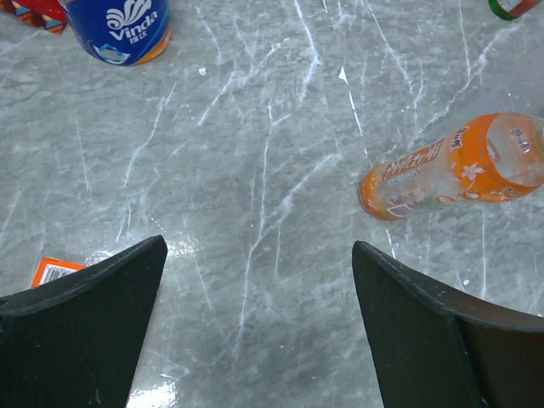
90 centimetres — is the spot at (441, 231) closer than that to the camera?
yes
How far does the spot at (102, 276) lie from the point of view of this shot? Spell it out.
ten centimetres
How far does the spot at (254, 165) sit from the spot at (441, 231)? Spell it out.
twenty-four centimetres
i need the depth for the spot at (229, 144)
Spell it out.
thirty-seven centimetres
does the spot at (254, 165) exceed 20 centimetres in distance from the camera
yes
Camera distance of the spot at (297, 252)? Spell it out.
thirty-six centimetres
